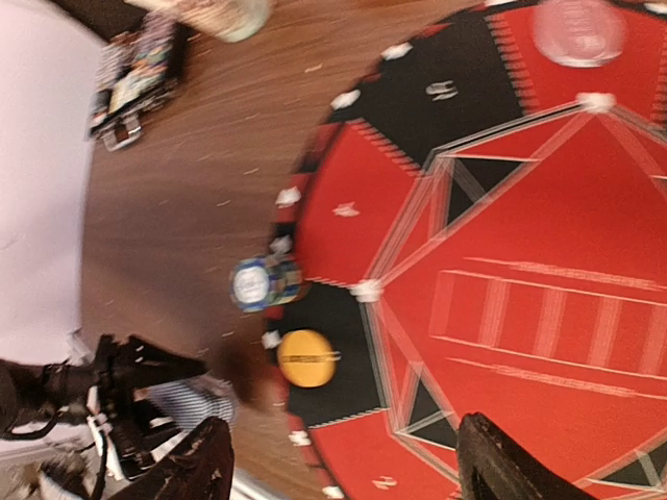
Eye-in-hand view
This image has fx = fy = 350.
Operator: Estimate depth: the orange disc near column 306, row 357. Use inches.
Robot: 10.8 inches or so.
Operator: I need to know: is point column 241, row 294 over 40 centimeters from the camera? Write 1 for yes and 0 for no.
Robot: 0
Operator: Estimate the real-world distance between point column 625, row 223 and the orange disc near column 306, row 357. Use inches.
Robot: It comes to 9.8 inches.
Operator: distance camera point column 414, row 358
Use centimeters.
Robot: Looks like 23.3 centimeters.
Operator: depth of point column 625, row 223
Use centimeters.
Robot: Looks like 16.4 centimeters.
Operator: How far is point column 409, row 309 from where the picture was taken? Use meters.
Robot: Around 0.237 meters.
